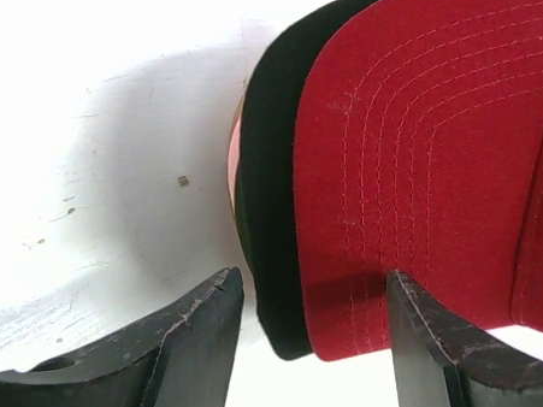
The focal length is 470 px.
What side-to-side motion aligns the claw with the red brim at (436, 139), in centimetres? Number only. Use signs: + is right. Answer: +3.9
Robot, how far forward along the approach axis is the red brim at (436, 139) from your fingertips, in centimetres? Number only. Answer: 3.6
